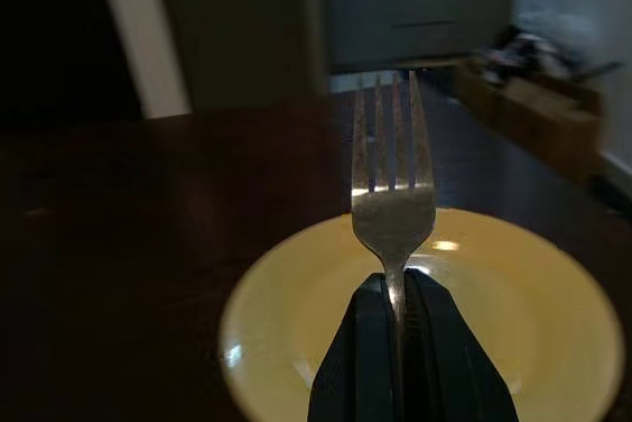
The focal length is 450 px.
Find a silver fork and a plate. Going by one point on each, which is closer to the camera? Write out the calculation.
Silver fork: pixel (392, 214), depth ~ 12.6 cm
Plate: pixel (539, 315), depth ~ 22.6 cm
Compare the depths: 12.6 < 22.6
Answer: silver fork
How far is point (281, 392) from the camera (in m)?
0.200
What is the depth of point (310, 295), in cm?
26.1
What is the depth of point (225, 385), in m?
0.224
